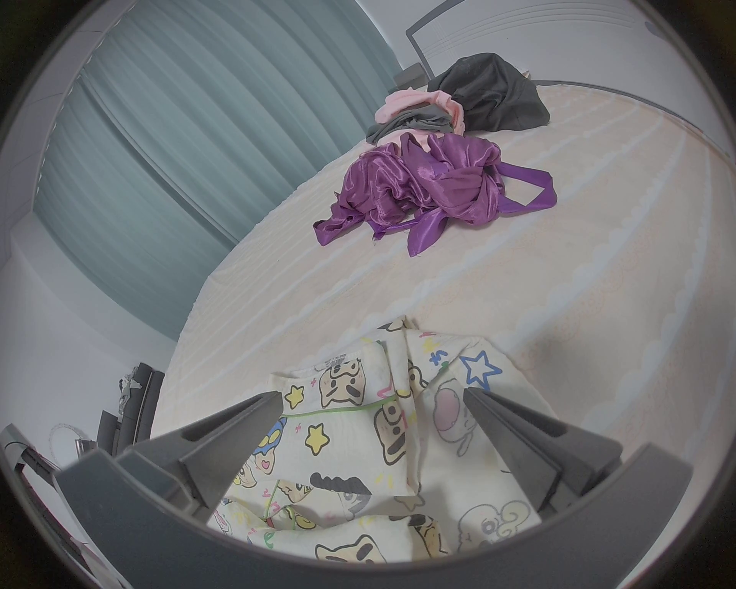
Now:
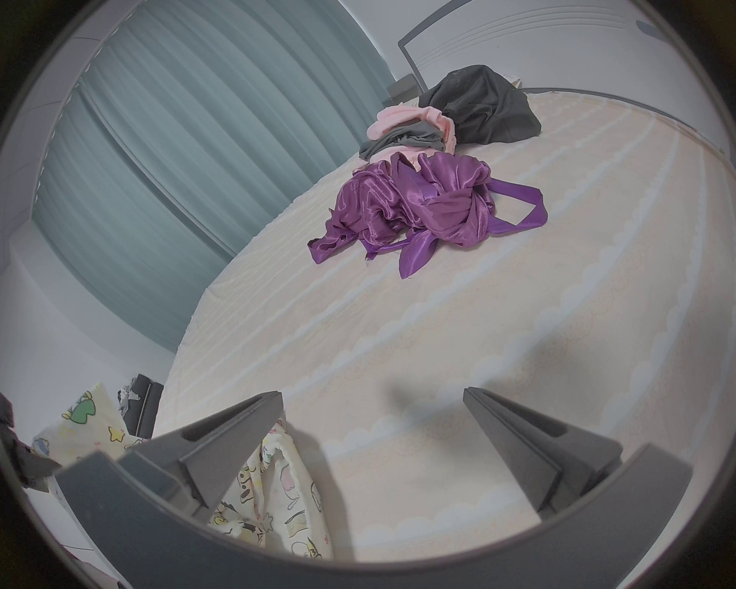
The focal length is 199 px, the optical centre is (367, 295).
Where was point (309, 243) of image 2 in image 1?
[315, 224]
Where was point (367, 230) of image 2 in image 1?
[375, 210]
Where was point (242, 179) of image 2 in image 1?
[245, 166]
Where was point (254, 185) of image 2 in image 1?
[258, 172]
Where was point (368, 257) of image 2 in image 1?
[375, 237]
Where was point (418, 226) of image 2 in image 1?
[426, 206]
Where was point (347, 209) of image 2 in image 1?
[354, 189]
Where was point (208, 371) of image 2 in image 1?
[210, 355]
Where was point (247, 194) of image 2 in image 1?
[250, 182]
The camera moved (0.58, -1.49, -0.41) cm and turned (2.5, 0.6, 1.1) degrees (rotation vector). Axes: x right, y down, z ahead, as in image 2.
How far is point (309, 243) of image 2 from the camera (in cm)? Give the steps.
Match in image 1: (315, 224)
Lens distortion: small
With the camera's turn undone = (315, 224) rotated by (-2.5, -0.6, -1.1) degrees = (312, 234)
Shift in y = 234 − 243 = -9 px, too small to triangulate
Depth by eye ≈ 33.6 cm
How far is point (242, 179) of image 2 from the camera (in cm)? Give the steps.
Match in image 1: (245, 166)
Lens distortion: too large to triangulate
Depth by eye ≈ 107.3 cm
